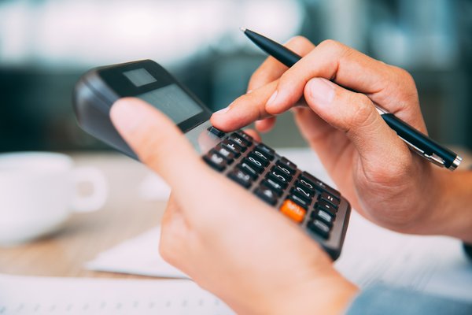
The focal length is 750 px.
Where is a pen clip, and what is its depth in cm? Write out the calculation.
Location: (425, 155)
Edge pixels: (400, 137), (444, 165)
Size in pixels = √((444 − 400)² + (165 − 137)²) = 52 px
Actual size ≈ 2.7 cm
Distance from the camera = focal length × actual size ÷ size in pixels = 750 × 2.7 ÷ 52 = 38.9 cm
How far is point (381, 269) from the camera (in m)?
0.390
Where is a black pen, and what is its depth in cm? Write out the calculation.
Location: (389, 117)
Edge pixels: (241, 27), (458, 164)
Size in pixels = √((458 − 241)² + (164 − 27)²) = 257 px
Actual size ≈ 13.1 cm
Distance from the camera = focal length × actual size ÷ size in pixels = 750 × 13.1 ÷ 257 = 38.2 cm
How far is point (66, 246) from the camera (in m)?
0.423
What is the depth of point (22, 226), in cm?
41.5
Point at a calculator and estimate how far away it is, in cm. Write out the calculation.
Location: (215, 147)
Edge pixels: (85, 74), (347, 223)
Size in pixels = √((347 − 85)² + (223 − 74)²) = 301 px
Actual size ≈ 13.7 cm
Distance from the camera = focal length × actual size ÷ size in pixels = 750 × 13.7 ÷ 301 = 34.1 cm
